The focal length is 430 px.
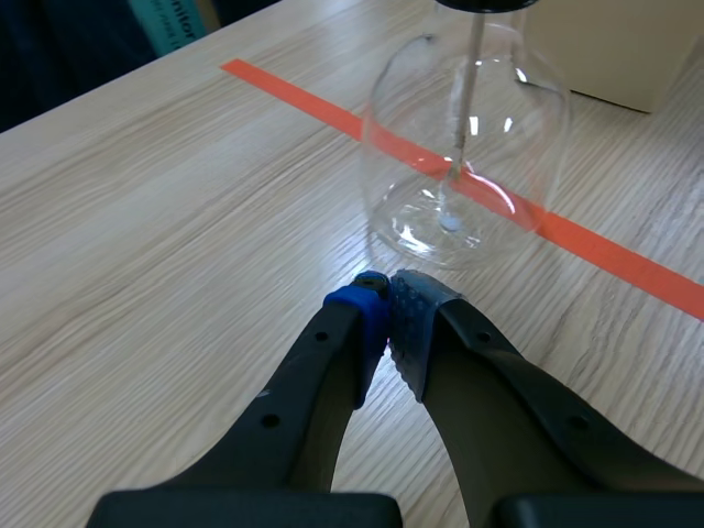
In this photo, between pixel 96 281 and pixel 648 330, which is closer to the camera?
pixel 648 330

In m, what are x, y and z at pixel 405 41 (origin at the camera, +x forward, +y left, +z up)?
(0.358, -0.041, 0.194)

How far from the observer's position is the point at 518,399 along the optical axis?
81 millimetres

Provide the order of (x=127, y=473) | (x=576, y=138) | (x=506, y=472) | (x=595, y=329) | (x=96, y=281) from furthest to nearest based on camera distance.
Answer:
(x=576, y=138) > (x=96, y=281) > (x=595, y=329) > (x=127, y=473) > (x=506, y=472)

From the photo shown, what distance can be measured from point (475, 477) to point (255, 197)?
204 millimetres

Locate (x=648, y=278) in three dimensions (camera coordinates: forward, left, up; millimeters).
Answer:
(204, -139, -2)

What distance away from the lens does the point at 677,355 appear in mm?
181

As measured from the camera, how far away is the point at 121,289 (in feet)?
0.740

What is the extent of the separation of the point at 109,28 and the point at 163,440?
37.5 cm

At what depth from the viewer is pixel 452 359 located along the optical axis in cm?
10.6

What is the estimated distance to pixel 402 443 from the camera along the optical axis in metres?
0.169

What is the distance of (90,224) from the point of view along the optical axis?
0.841 ft

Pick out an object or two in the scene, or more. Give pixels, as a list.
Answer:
- electroscope [468,143]

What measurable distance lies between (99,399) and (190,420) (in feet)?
0.149

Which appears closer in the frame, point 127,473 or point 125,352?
point 127,473

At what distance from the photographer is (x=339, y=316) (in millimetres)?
113

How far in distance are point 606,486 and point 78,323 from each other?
9.17 inches

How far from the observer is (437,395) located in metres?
0.118
